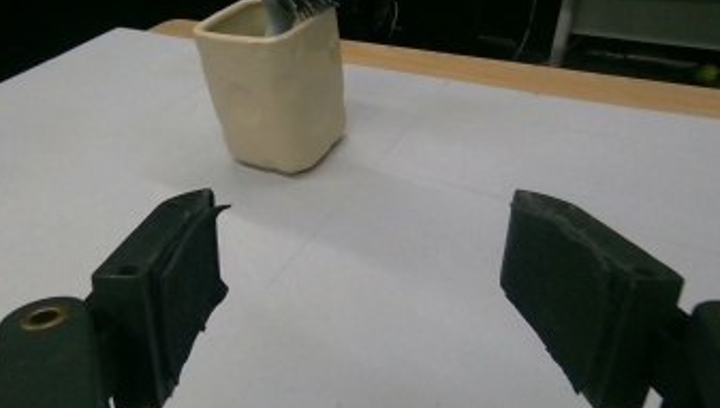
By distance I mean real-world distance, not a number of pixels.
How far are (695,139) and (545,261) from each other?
34.0 cm

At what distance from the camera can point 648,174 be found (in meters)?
0.328

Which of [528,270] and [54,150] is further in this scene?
[54,150]

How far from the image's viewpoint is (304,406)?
0.215 meters

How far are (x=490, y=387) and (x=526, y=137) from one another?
21.4cm

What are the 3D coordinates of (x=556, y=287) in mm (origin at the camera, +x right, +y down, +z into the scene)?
(35, 15, 86)

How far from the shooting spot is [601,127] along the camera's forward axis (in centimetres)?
37.4

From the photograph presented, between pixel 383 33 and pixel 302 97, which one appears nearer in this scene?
pixel 302 97

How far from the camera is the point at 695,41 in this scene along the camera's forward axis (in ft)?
4.783

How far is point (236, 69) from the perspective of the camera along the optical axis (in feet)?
0.983

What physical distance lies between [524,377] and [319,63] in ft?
0.744

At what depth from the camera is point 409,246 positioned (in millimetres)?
289

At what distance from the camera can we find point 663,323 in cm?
7.2

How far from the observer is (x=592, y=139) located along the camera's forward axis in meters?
0.362

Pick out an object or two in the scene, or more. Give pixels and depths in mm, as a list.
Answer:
- cup (278, 90): 300 mm

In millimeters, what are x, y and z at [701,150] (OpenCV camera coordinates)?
(239, -37, 344)

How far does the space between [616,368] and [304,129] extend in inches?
10.82

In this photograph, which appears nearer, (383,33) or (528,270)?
(528,270)
